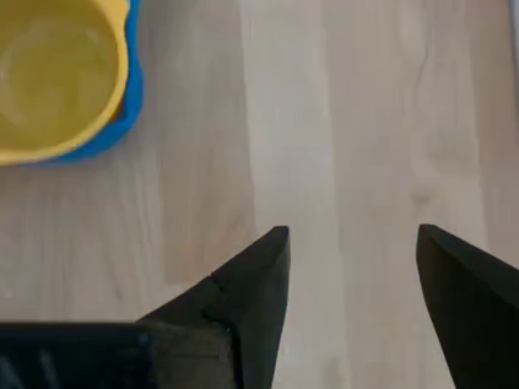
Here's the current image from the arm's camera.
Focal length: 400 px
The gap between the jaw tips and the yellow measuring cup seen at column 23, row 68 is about 17.3cm.
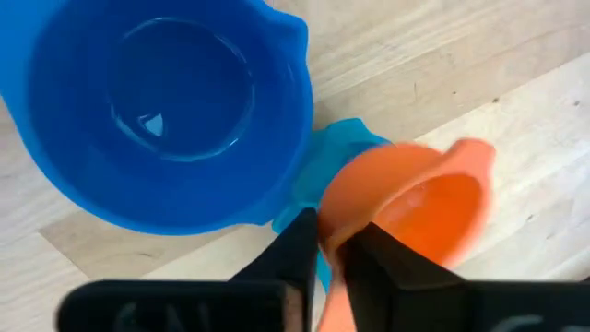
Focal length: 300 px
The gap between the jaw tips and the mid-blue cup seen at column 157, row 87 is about 8.5cm.
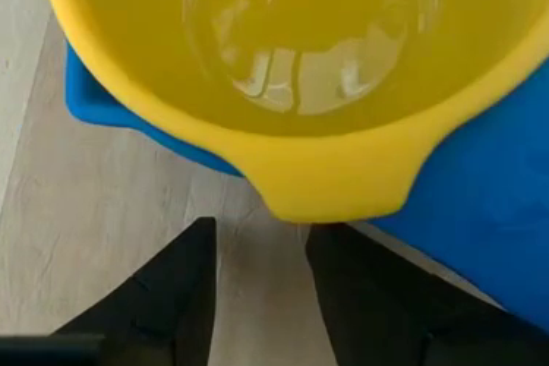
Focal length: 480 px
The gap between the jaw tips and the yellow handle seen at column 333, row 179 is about 4.7cm.
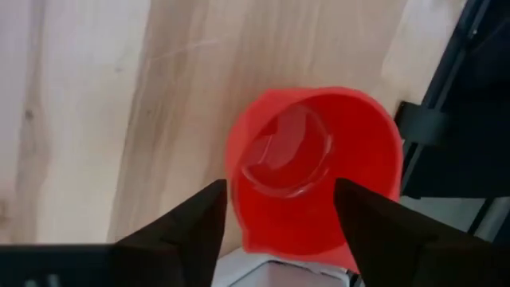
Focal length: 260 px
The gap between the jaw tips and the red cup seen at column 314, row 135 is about 6.4cm.
